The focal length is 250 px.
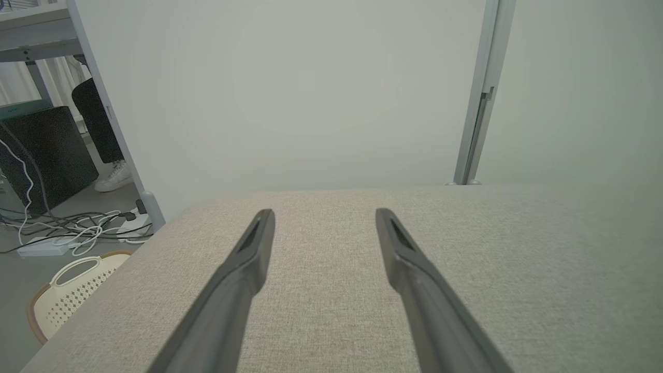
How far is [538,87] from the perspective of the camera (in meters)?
0.64

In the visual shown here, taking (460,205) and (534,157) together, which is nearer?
(460,205)

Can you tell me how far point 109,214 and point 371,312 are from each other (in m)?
1.45

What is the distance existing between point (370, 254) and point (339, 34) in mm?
549

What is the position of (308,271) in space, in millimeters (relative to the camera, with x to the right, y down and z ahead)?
(-29, 80, 276)

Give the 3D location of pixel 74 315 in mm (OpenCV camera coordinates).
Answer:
(-290, 130, 261)

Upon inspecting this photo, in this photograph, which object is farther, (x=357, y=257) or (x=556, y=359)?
(x=357, y=257)

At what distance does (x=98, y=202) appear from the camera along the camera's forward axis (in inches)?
49.61

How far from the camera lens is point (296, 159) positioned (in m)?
0.74

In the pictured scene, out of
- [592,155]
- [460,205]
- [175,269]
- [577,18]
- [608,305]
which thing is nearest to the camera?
[608,305]

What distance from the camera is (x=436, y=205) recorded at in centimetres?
38.8

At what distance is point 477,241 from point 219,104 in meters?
0.68

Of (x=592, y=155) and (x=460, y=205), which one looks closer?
(x=460, y=205)

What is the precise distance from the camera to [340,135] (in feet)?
2.32

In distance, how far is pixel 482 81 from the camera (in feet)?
2.09

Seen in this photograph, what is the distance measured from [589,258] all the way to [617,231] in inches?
3.78

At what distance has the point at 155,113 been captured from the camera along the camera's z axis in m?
0.68

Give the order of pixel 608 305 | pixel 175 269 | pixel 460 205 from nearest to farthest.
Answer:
1. pixel 608 305
2. pixel 175 269
3. pixel 460 205

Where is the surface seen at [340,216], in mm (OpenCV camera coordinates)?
(8, 26, 375)

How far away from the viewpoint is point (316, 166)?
0.75 meters

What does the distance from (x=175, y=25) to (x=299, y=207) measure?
1.879ft

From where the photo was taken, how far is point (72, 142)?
1048 millimetres

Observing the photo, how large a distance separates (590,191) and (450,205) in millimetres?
275
